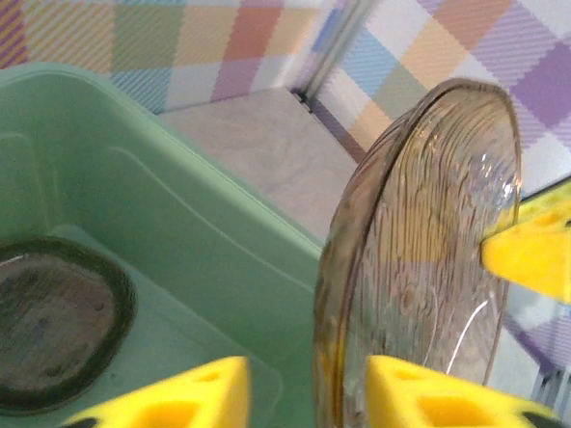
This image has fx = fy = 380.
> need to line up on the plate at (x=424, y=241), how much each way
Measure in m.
right 0.050 m, then up 0.000 m
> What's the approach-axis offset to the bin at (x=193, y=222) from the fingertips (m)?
0.241 m
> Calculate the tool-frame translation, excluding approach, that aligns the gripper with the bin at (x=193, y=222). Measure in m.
left 0.098 m, then down 0.068 m
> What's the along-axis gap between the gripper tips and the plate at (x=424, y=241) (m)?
0.071 m
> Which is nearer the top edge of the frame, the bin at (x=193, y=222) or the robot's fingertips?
the bin at (x=193, y=222)
